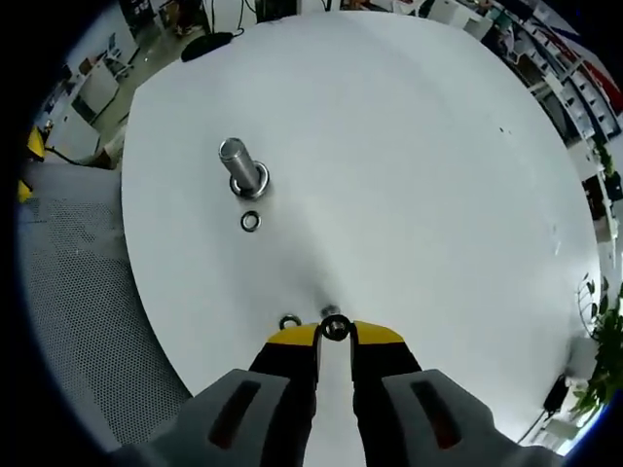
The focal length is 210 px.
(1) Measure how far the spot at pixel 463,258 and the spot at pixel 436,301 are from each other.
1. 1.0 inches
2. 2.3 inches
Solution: 2.
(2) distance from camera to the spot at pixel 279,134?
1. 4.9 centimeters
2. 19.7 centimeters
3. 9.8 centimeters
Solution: 2.
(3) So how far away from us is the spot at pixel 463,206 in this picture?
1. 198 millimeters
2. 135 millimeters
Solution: 1.
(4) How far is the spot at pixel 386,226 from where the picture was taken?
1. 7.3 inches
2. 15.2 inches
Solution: 1.
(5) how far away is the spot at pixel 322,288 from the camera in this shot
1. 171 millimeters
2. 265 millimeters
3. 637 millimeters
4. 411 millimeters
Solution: 1.
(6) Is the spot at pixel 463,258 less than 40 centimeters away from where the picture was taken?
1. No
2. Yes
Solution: 2.
